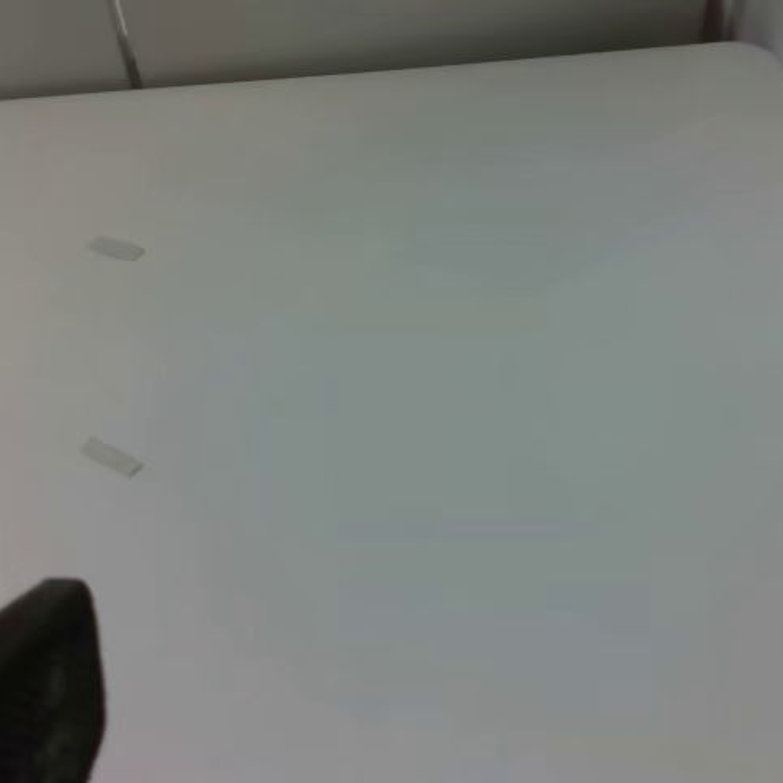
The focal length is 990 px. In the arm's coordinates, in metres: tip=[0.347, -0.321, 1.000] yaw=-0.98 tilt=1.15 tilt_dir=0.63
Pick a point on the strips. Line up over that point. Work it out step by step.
Strips: at (113, 457)
Spot straight below the gripper: below the image
Gap right in the image ≈ -0.164 m
Gap up in the image ≈ 0.234 m
Image right, in the arm's axes = (cos(yaw), sin(yaw)) = (cos(-0.98), sin(-0.98)) = (0.557, -0.830)
Image up, in the arm's axes = (-sin(yaw), cos(yaw)) = (0.830, 0.557)
Move = gap right × image right + gap up × image up = -0.164 × (0.557, -0.830) + 0.234 × (0.830, 0.557) = (0.103, 0.266) m
Goal = tip + move = (0.347, -0.321) + (0.103, 0.266) = (0.450, -0.055) m
Length of the move = √(0.103² + 0.266²) = 0.285 m
Lined up before the move (within 0.02 m)? 0.285 ≥ 0.02, so no
